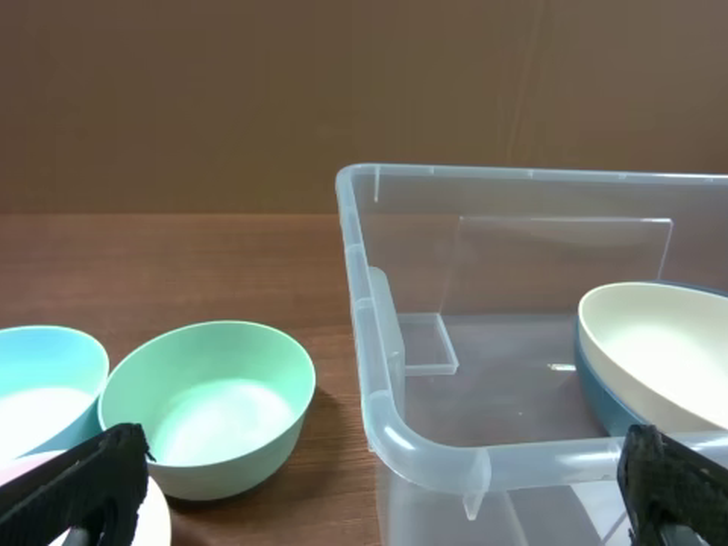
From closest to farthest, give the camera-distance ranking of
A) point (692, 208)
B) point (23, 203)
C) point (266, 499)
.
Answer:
1. point (266, 499)
2. point (692, 208)
3. point (23, 203)

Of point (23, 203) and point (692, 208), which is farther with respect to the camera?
point (23, 203)

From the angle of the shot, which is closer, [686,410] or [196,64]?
[686,410]

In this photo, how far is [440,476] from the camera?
0.140 m

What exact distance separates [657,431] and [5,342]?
0.368 meters

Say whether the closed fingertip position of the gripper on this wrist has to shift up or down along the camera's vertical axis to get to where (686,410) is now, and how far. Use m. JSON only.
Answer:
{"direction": "down", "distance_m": 0.035}

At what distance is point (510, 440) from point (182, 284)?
12.62 inches

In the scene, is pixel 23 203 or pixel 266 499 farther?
pixel 23 203

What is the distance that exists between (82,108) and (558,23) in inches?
20.43

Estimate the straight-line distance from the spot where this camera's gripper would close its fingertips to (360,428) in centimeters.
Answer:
23.8

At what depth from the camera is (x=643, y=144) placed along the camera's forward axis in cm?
61.1

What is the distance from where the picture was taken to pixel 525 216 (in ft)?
1.270

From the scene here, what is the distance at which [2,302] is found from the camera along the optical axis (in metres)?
0.430

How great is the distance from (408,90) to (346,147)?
96 millimetres

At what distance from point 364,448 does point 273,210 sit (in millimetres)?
371

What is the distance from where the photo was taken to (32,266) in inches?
19.07

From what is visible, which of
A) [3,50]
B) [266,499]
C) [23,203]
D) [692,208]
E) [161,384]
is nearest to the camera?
[266,499]

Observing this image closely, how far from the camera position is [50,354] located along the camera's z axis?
32.7 centimetres

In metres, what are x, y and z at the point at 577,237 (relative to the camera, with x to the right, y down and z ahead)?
(0.177, -0.030, 0.400)

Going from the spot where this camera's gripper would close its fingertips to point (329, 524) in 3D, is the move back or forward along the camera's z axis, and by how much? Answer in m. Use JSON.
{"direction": "forward", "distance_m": 0.169}

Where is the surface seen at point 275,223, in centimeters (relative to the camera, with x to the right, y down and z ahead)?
(-10.4, -5.8, 58.9)

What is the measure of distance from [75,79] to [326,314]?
0.361m

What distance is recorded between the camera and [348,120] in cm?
56.1

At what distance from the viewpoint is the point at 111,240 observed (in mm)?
537

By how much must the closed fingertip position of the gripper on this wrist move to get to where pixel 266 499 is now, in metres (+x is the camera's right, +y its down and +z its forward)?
(-0.058, 0.093, 0.181)

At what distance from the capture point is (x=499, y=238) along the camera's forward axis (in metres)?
0.395

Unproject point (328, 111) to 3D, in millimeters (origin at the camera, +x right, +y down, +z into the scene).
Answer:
(-39, -181, 554)
